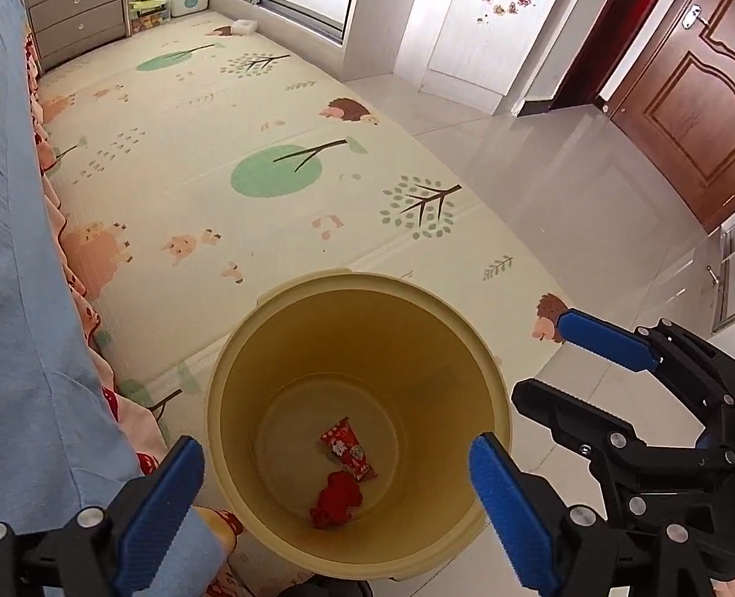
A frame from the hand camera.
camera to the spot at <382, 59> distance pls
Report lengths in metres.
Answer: around 1.083 m
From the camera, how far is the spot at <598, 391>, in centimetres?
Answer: around 72.2 cm
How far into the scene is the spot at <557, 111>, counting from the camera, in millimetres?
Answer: around 1427 mm
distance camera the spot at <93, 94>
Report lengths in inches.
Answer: around 32.6 in
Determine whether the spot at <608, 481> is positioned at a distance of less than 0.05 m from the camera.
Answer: no
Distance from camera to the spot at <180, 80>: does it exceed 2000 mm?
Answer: no
